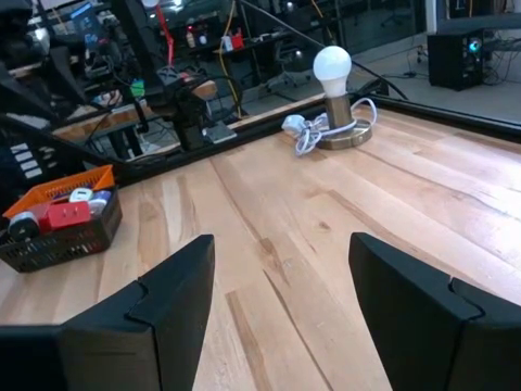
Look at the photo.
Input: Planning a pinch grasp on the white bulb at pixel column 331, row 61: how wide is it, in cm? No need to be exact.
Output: 6 cm wide.
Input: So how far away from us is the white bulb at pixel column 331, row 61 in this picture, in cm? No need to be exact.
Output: Around 57 cm.
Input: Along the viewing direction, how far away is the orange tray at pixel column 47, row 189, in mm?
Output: I'd say 614 mm.
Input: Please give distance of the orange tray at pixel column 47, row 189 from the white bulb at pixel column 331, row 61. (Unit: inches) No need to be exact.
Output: approx 21 in
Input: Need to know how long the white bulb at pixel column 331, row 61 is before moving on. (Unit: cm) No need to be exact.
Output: Estimated 8 cm.
